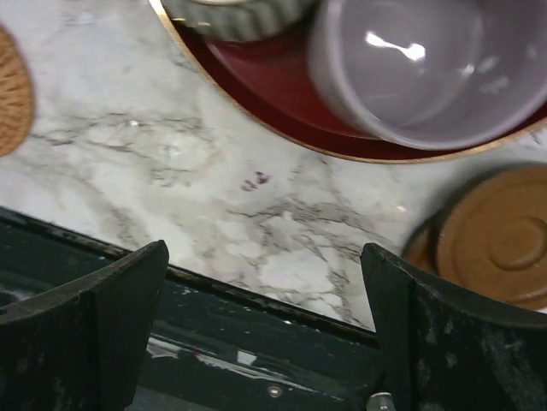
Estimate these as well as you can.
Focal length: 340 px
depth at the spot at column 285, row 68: 21 centimeters.
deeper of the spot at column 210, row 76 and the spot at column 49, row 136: The spot at column 49, row 136.
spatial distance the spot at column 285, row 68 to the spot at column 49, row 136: 18 centimeters.
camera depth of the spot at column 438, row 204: 24 centimeters.
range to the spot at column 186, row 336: 29 centimeters.
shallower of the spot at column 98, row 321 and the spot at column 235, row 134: The spot at column 98, row 321.
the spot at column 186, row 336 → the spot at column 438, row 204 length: 23 centimeters.
